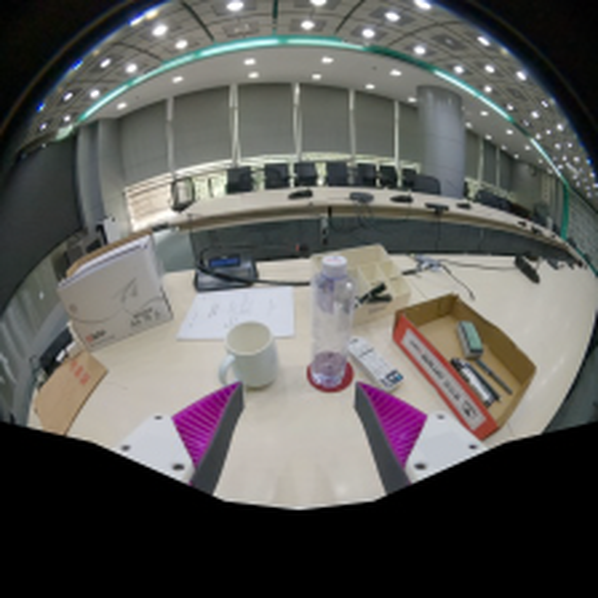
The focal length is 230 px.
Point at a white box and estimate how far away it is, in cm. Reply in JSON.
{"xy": [116, 294], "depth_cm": 43.8}
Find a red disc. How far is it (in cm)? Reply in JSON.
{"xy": [332, 388], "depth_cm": 40.0}
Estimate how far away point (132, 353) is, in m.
0.457
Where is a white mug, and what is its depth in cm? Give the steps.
Pixel: (252, 356)
Endpoints: (230, 353), (276, 353)
Span in the image = 276 - 230 = 46 px
True span ≈ 7.4 cm
Distance = focal length × true span / span in the image = 230 × 7.4 / 46 = 37.0 cm
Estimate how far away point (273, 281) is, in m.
0.689
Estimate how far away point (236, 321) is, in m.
0.562
